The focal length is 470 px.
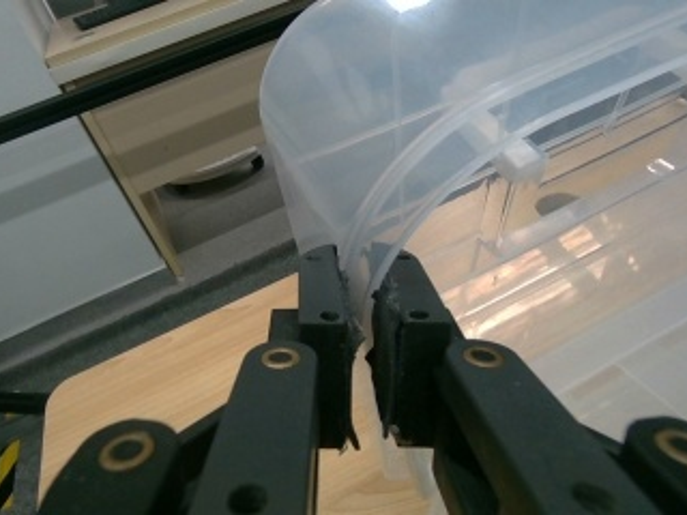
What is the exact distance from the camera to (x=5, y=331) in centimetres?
137.1

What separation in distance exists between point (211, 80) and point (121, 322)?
0.809m

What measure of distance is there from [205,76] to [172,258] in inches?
23.05

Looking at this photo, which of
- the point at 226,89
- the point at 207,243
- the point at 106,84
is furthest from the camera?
the point at 207,243

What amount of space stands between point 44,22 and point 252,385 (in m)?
1.727

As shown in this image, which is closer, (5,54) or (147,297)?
(5,54)

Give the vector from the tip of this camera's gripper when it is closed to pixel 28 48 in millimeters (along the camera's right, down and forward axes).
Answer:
(-749, -506, 931)

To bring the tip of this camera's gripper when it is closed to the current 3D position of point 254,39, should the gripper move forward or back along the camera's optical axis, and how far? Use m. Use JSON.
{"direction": "forward", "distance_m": 0.849}

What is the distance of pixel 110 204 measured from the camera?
1.314m

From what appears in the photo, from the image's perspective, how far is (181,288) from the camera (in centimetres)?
152.5

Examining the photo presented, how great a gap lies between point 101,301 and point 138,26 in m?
0.836

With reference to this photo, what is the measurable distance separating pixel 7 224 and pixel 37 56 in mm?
464

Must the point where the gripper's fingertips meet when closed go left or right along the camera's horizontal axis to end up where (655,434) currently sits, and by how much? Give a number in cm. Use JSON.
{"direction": "right", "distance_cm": 3.8}

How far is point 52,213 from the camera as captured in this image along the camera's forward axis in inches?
49.35

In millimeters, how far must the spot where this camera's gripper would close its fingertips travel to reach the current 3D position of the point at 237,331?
362

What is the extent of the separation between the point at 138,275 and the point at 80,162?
41.2 centimetres

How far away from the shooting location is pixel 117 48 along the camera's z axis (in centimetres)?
111.9

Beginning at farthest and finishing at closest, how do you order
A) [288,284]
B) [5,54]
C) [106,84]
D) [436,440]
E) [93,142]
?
[93,142]
[5,54]
[106,84]
[288,284]
[436,440]

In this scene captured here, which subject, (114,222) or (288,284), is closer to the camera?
(288,284)

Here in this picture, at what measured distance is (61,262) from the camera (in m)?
1.337

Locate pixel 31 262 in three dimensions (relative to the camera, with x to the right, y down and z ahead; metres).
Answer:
(-0.919, 0.016, 1.296)

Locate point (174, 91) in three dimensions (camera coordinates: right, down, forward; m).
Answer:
(-0.474, -0.467, 1.272)

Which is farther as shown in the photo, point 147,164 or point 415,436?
point 147,164

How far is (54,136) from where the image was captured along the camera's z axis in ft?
3.809

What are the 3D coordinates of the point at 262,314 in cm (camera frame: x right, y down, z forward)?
(-8.2, 5.7, 46.3)

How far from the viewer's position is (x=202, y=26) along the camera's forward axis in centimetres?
118.5

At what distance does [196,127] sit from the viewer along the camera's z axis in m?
1.348
